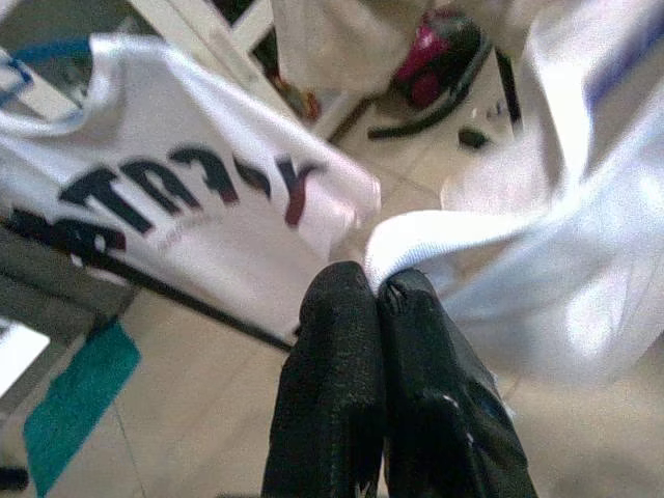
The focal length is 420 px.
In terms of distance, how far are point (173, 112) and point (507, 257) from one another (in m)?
0.35

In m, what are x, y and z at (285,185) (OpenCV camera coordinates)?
(-0.050, -0.067, 0.443)

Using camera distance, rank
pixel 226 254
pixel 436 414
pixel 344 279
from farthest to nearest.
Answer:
pixel 226 254 > pixel 344 279 > pixel 436 414

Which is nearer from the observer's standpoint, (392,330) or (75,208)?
(392,330)

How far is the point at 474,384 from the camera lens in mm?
63

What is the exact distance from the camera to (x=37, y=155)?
41.9cm

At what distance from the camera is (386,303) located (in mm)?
77

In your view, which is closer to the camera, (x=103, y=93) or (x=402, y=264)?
(x=402, y=264)

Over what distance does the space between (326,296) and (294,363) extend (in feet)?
0.04

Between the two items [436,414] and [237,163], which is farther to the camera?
[237,163]

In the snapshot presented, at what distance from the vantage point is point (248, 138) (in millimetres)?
392

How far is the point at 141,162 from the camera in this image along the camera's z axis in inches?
17.13

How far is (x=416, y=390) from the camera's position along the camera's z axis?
0.197 ft

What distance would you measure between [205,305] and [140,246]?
5.28 inches

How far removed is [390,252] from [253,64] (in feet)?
3.46

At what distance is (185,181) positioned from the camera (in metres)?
0.47

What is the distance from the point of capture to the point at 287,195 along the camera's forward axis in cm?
45.6

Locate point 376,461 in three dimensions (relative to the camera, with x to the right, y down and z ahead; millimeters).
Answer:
(6, 32, 62)

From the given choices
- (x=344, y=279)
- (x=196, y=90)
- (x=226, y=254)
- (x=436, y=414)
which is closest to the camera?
(x=436, y=414)

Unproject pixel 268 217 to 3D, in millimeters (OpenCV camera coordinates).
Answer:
(-78, -38, 508)

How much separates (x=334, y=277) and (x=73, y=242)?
0.46 metres

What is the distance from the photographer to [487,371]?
7.0 cm

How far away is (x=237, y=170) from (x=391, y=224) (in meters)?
0.37
